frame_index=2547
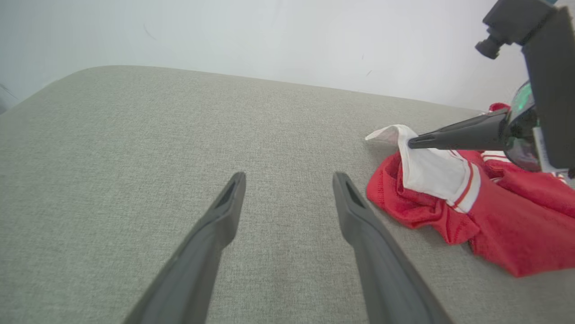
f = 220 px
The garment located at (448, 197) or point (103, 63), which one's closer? The garment located at (448, 197).
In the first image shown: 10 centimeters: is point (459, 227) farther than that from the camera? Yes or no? Yes.
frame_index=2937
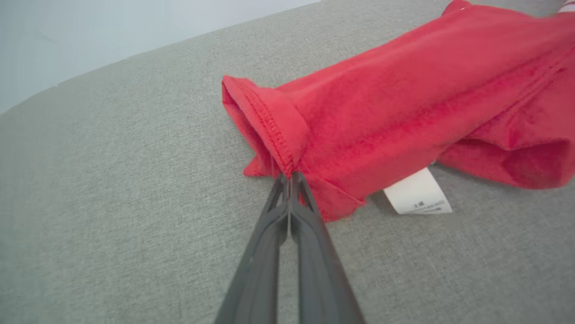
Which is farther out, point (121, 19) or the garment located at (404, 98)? Point (121, 19).
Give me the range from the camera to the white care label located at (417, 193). Approximately 12 centimeters.
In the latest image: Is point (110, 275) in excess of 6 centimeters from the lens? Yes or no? Yes.
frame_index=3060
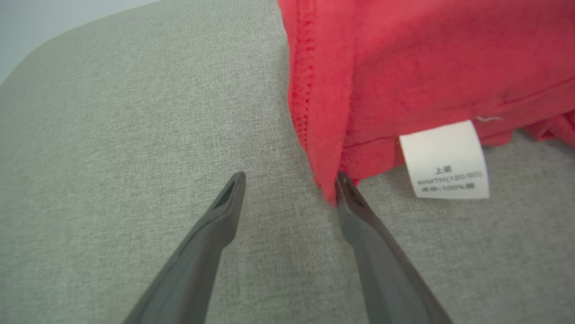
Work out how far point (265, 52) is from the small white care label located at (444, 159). Approximately 13 centimeters.
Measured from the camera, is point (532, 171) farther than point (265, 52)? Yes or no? No.
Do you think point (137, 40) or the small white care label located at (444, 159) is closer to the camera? The small white care label located at (444, 159).
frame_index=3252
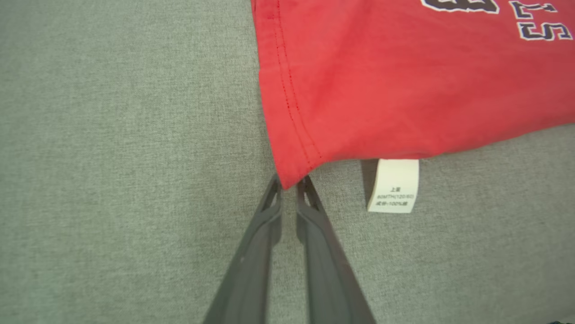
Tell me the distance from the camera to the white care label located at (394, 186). Approximately 11 centimeters.
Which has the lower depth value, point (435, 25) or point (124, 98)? Point (124, 98).
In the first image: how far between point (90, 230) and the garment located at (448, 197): Approximately 30 centimeters.
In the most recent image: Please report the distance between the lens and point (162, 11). Approximately 16 centimeters.
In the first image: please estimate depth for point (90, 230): Approximately 16 centimeters.
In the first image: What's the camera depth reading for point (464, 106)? Approximately 69 centimeters.
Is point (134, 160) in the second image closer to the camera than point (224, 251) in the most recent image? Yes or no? No.
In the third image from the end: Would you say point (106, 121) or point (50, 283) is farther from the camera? Point (106, 121).
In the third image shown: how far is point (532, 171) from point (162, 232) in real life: Approximately 18 centimeters.
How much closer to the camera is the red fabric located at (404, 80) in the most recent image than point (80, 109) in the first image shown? 14 centimeters.
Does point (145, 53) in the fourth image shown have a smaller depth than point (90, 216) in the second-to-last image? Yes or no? No.
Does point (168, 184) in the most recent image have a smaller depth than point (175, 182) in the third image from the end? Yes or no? Yes.
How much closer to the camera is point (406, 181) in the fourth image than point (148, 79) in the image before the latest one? 5 centimeters.
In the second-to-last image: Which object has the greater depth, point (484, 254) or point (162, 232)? Point (162, 232).
